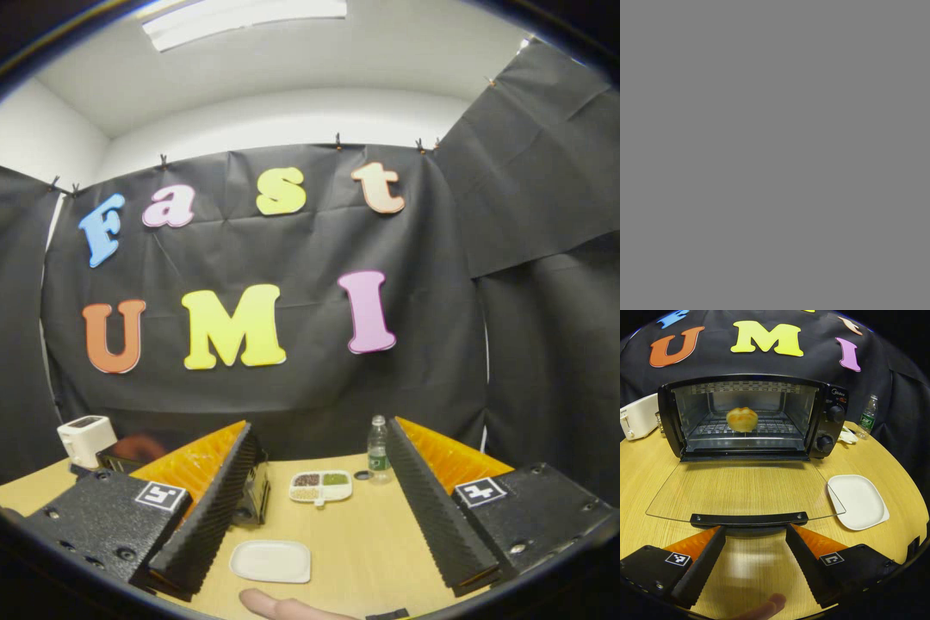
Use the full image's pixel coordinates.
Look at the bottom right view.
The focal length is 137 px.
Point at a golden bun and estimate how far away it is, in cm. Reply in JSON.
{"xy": [742, 418], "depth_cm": 26.5}
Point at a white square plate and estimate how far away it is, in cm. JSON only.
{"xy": [857, 501], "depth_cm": 20.6}
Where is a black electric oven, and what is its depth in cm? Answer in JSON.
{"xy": [828, 417], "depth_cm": 20.9}
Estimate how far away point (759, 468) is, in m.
0.277
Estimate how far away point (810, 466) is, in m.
0.283
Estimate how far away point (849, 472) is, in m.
0.267
